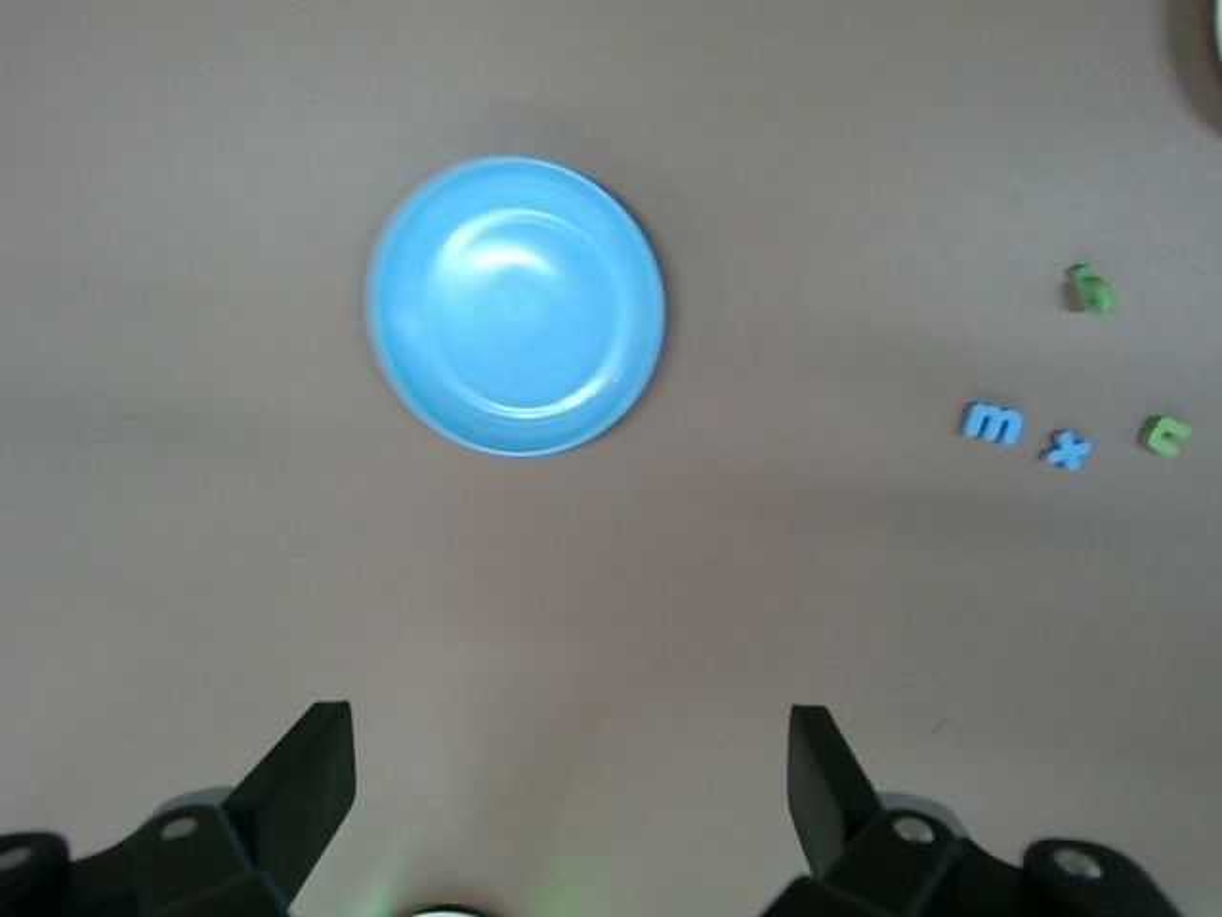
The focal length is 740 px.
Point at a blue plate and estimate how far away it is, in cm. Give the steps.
Pixel: (520, 314)
Endpoints: (409, 200), (622, 413)
Size in pixels = sqrt((622 - 409)^2 + (413 - 200)^2) = 301 px
Actual size ≈ 20.1 cm
Distance = focal length * actual size / size in pixels = 740 * 20.1 / 301 = 49.4 cm
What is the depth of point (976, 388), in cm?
51.9
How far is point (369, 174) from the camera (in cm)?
50.5
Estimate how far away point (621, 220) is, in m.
0.48
